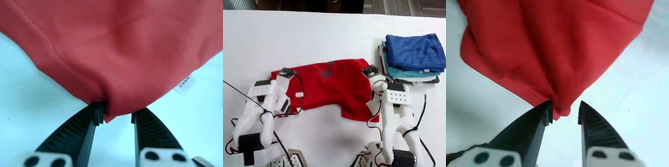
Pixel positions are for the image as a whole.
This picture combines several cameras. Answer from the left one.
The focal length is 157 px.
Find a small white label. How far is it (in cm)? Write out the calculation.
Position in the image: (183, 84)
Opposite edges: (178, 92), (194, 78)
Apparent size = √((194 - 178)² + (92 - 78)²) = 21 px
Actual size ≈ 1.7 cm
Distance from the camera = focal length · actual size / apparent size = 157 · 1.7 / 21 = 12.7 cm
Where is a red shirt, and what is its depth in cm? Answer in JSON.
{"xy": [115, 52], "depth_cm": 12.3}
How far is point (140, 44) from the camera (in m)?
0.123
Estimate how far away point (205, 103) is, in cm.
14.0
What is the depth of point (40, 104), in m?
0.134
